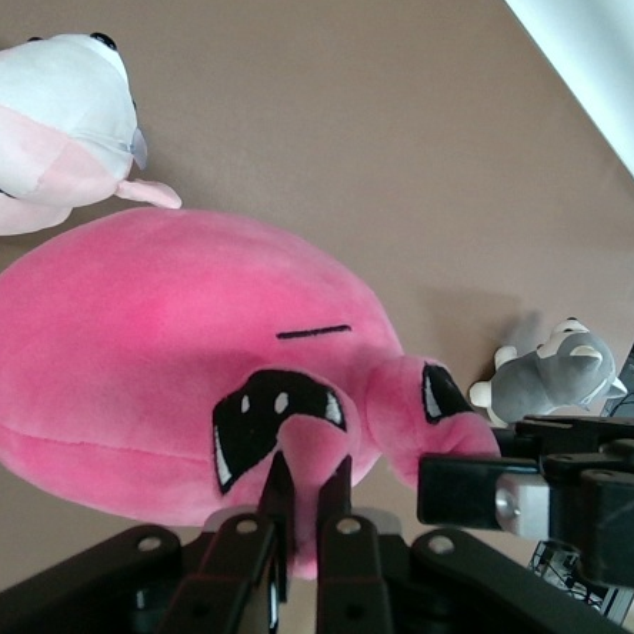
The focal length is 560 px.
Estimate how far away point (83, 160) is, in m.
0.329
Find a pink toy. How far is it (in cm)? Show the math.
Pixel: (159, 349)
Opposite edges: (187, 524), (282, 232)
Size in pixels = sqrt((282 - 187)^2 + (524 - 232)^2) = 307 px
True size ≈ 11.2 cm
Depth = focal length * true size / size in pixels = 560 * 11.2 / 307 = 20.4 cm
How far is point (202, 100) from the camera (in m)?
0.517
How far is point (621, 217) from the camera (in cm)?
99.3
